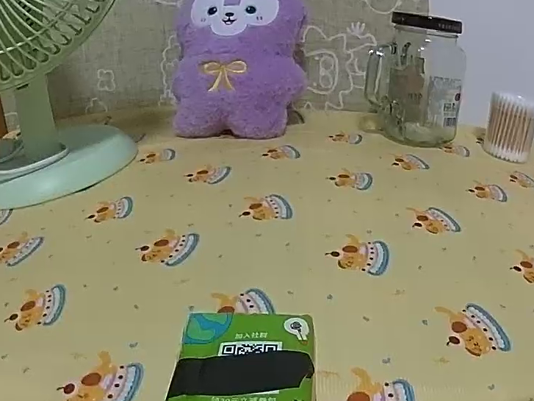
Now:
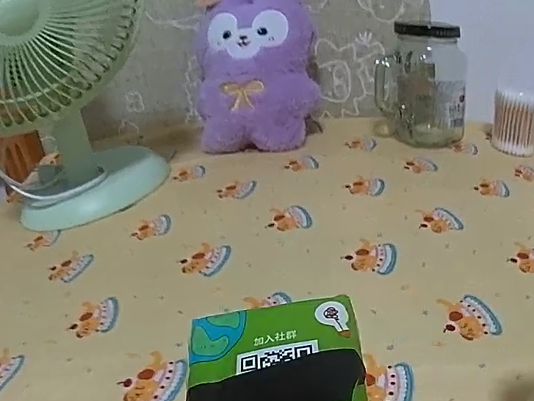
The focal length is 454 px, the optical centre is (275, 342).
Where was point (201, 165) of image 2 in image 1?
[171, 149]
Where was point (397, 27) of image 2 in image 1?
[396, 17]
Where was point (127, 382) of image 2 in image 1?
[68, 387]
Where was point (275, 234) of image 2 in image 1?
[251, 224]
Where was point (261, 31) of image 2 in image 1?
[250, 9]
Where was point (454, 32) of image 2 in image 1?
[455, 27]
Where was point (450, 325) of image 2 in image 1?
[454, 337]
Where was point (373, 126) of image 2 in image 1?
[359, 121]
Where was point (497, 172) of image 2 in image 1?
[492, 176]
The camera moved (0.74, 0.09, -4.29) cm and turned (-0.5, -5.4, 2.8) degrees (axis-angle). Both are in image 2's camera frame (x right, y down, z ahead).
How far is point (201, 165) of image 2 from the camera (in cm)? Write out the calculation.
Match in image 1: (171, 149)
Lens distortion: too large to triangulate
Depth by eye ≈ 46.3 cm
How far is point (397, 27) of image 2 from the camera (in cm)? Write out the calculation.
Match in image 1: (396, 17)
Lens distortion: too large to triangulate
Depth by eye ≈ 37.6 cm
